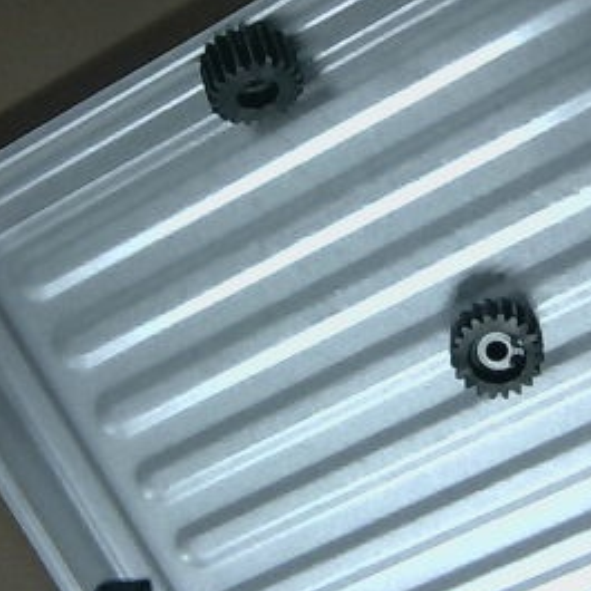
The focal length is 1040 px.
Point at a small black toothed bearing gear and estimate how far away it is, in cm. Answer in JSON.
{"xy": [496, 342], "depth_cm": 24.2}
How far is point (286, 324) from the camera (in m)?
0.252
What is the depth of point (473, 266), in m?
0.243
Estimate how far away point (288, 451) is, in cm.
25.8
